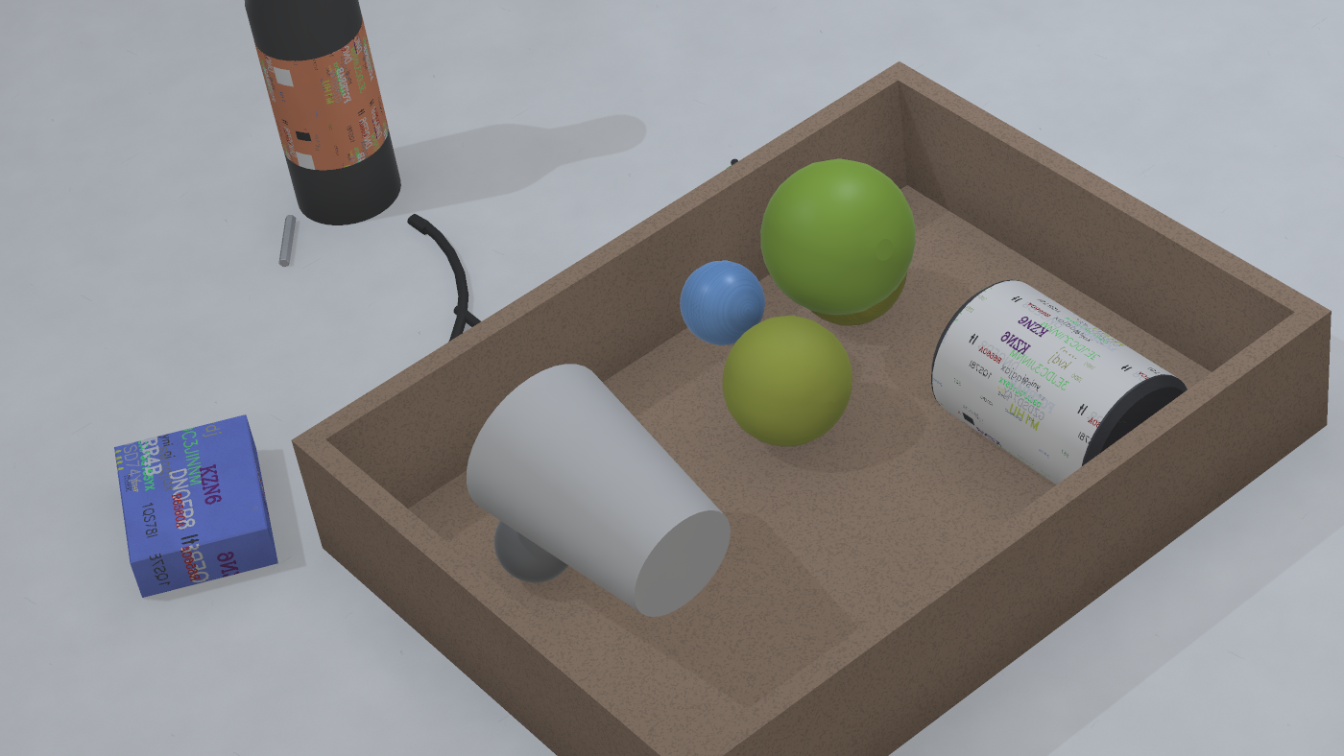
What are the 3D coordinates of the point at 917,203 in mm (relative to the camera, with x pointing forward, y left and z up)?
(1604, -134, 95)

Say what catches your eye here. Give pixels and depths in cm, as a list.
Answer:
- can [1043,379]: 139.1 cm

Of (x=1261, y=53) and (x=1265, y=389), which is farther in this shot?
(x=1261, y=53)

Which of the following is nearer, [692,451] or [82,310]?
[692,451]

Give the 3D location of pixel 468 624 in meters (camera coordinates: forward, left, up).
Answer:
(1.352, 0.094, -0.113)

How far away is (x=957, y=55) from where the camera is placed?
5.589ft

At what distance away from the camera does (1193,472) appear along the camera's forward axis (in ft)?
4.54

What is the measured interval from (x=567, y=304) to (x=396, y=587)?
175 millimetres

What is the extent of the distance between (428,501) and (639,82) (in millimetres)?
354

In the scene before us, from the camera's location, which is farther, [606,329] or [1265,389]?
[606,329]

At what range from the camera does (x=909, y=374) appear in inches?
59.23

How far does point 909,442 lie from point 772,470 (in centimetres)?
7.0

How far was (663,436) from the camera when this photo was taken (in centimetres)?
149.3

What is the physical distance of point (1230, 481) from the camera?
140.9 cm

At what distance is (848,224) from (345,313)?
1.048 ft

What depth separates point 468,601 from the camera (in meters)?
1.34

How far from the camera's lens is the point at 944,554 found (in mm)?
1409

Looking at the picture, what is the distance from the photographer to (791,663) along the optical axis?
4.492 feet
